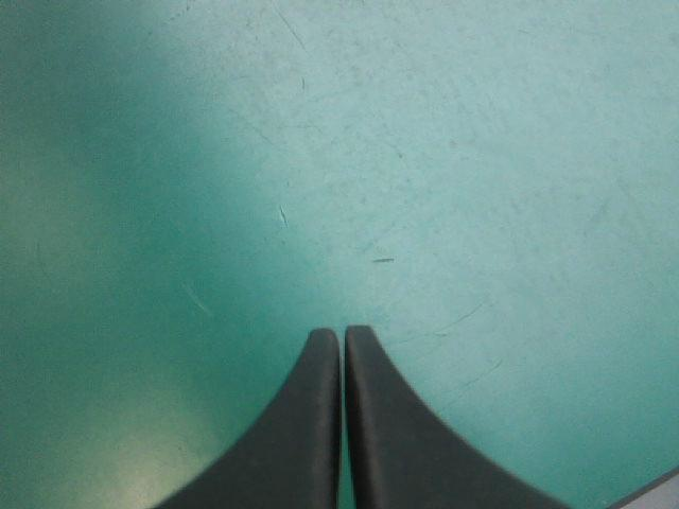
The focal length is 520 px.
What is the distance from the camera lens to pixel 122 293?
23.2cm

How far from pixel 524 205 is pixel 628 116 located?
0.214ft

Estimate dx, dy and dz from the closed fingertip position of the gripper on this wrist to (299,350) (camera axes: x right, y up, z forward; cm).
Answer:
(-1.7, -2.0, 10.2)

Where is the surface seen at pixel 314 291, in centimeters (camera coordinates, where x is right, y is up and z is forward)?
(-0.9, -2.7, 22.8)

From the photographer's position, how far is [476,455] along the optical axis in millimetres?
69

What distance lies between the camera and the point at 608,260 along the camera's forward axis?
226 millimetres

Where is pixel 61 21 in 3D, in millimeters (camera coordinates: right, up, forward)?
(-139, 105, 269)

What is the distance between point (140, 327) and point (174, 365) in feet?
0.074

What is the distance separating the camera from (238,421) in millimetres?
216

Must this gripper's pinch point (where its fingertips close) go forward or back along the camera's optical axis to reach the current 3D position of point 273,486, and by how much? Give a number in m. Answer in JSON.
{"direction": "back", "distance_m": 0.058}

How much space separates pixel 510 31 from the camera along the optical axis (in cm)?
25.6

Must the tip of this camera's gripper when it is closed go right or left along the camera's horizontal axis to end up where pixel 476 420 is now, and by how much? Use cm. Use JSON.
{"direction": "right", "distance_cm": 5.5}

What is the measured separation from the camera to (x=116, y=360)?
0.737 feet

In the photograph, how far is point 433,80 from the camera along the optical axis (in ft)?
0.825

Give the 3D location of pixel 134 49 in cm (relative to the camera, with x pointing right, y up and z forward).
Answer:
(-10.0, 8.9, 26.3)

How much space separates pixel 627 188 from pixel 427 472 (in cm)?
21.1

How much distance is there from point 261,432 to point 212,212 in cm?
17.3

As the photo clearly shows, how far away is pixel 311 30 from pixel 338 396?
208 millimetres

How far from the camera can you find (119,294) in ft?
0.760

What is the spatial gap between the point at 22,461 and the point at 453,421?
0.576 feet

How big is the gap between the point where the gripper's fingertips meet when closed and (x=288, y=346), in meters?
0.107

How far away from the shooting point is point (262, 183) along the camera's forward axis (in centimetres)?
24.2
